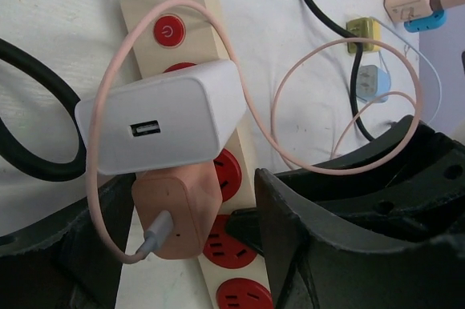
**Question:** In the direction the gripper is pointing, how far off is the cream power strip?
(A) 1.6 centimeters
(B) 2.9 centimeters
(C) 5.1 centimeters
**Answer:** C

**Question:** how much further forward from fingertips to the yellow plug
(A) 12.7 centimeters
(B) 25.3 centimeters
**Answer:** B

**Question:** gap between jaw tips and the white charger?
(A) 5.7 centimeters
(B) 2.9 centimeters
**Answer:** A

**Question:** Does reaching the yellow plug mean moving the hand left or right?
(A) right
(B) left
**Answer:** A

